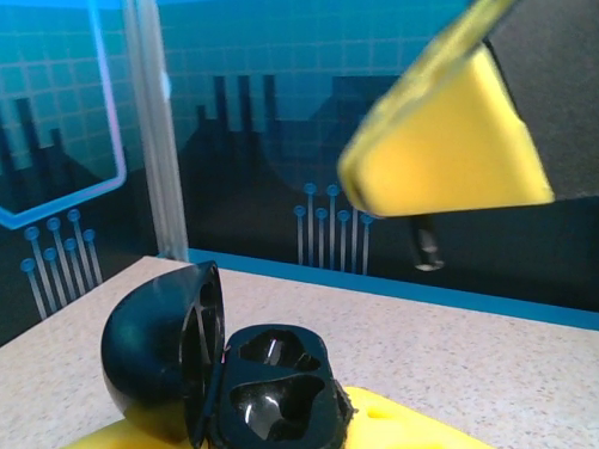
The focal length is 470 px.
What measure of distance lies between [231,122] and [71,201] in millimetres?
273

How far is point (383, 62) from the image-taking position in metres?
0.632

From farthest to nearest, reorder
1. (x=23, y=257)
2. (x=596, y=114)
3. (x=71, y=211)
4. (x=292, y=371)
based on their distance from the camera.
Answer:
(x=71, y=211) > (x=23, y=257) > (x=596, y=114) > (x=292, y=371)

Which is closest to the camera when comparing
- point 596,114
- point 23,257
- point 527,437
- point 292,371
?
point 292,371

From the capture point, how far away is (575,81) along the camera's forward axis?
9.9cm

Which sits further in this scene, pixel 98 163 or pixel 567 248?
pixel 98 163

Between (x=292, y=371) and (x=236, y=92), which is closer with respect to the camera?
(x=292, y=371)

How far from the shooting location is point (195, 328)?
72mm

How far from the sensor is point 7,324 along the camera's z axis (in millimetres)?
578

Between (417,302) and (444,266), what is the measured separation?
78mm

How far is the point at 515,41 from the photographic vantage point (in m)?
0.097

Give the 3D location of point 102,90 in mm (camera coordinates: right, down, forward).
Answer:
(-299, -203, 694)

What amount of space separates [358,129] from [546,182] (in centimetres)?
58.9

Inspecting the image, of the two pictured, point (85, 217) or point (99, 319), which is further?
point (85, 217)

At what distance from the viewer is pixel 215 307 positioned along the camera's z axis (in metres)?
0.093

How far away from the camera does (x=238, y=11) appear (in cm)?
68.3

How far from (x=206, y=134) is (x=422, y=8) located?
373 millimetres

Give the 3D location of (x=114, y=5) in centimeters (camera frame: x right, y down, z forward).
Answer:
(-28.1, -33.2, 70.0)

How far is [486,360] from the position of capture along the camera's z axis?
53.1cm

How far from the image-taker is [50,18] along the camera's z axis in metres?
0.604

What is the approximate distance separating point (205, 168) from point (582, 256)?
1.885ft

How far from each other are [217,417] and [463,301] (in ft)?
2.143

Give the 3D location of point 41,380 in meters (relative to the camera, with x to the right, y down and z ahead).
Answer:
(-0.298, 0.180, 0.508)
